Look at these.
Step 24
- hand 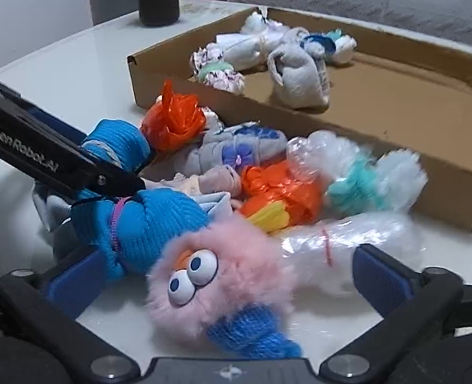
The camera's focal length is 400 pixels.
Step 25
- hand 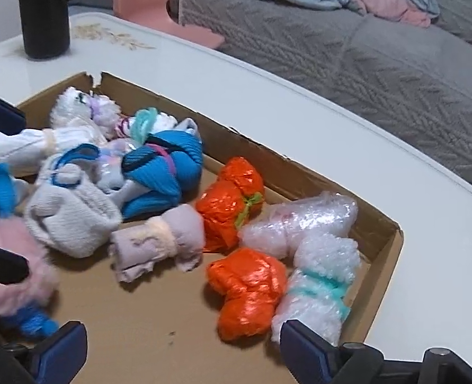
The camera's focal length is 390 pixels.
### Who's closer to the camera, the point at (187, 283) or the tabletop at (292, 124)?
The point at (187, 283)

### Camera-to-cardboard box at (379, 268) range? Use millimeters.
About 233 mm

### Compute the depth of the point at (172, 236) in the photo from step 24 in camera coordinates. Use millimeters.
About 179 mm

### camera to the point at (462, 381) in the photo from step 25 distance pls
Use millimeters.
About 70 mm

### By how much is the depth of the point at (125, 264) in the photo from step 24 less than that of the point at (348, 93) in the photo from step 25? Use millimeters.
877 mm

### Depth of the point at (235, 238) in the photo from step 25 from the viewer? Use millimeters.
About 261 mm

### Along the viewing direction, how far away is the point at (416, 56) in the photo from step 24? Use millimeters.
About 382 mm

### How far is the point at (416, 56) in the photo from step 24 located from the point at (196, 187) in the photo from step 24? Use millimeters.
About 301 mm

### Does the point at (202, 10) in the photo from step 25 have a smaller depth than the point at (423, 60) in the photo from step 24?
No

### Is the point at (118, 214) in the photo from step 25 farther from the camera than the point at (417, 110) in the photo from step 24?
No

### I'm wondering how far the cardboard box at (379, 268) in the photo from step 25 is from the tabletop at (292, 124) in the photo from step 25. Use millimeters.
About 215 mm

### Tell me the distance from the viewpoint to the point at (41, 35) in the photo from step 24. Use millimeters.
About 1261 mm

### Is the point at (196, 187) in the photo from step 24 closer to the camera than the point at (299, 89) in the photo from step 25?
Yes

